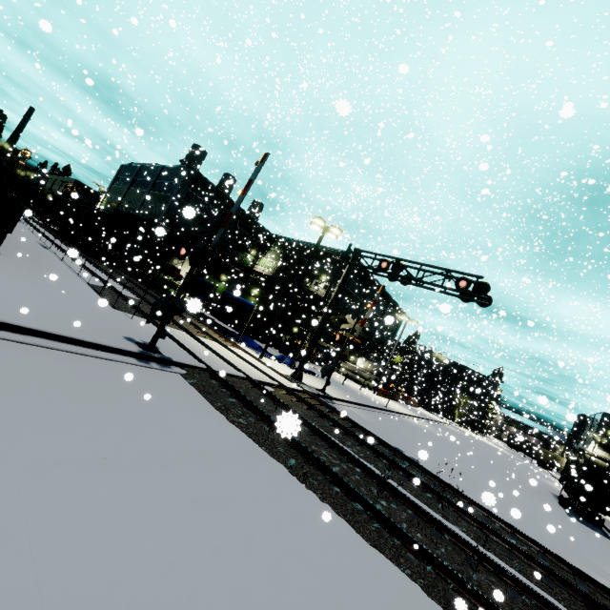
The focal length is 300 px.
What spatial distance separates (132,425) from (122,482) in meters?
1.67

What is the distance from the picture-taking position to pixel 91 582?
2832 mm

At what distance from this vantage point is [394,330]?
189 ft

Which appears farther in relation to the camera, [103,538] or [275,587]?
[275,587]

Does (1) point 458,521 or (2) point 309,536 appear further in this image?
(1) point 458,521

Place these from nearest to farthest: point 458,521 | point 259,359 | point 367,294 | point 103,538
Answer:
1. point 103,538
2. point 458,521
3. point 259,359
4. point 367,294

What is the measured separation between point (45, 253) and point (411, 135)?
24.5m

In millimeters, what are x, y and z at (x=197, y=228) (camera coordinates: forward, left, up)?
(40188, 14128, 10110)

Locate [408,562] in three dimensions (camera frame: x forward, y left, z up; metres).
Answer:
(5.59, -1.89, -4.72)

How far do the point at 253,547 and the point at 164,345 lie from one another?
341 inches

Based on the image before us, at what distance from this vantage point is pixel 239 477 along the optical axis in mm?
5719

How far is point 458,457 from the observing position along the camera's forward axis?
2191cm

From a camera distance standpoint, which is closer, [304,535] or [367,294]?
[304,535]

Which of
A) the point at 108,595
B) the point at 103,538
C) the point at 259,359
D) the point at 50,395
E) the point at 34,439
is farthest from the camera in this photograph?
the point at 259,359

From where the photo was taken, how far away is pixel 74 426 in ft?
16.0

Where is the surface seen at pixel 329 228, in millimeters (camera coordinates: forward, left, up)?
(20438, -1629, 5141)

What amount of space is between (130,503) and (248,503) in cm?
193

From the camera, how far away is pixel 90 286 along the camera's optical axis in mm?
16328

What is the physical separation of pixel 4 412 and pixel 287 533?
4.60 meters

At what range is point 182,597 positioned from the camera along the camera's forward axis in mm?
3102

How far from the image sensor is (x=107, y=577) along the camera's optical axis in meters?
2.94

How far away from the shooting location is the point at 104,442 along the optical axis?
15.9ft

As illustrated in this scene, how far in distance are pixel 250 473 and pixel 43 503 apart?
344 cm
